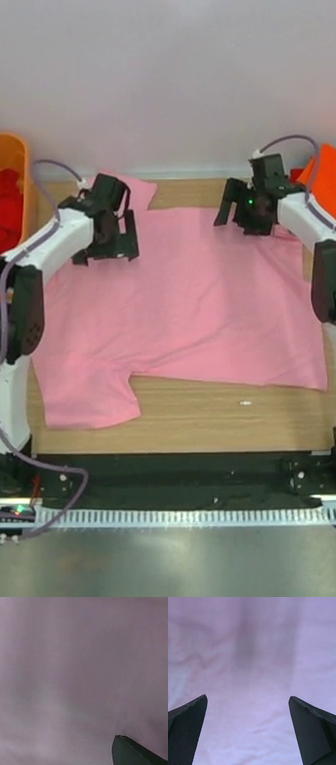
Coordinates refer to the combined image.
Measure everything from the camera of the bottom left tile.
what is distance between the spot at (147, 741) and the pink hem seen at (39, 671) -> 64 millimeters
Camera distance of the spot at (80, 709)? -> 160 millimeters
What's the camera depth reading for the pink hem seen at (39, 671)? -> 161 millimeters
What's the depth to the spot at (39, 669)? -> 161 millimeters
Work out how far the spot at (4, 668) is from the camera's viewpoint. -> 166 millimeters
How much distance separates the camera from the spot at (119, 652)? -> 149 millimeters
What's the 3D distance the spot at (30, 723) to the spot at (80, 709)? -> 30 millimeters
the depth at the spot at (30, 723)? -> 169 millimeters
